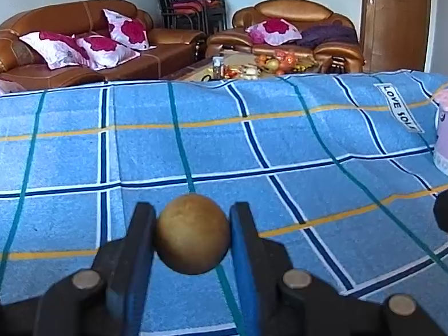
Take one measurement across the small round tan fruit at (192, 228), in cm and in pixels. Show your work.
Actual size ≈ 2.7 cm
Edges: (192, 193), (192, 274)
Apparent size = 274 − 193 = 81 px
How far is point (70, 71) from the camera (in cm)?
200.0
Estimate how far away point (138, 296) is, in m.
0.080
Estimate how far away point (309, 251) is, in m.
0.234
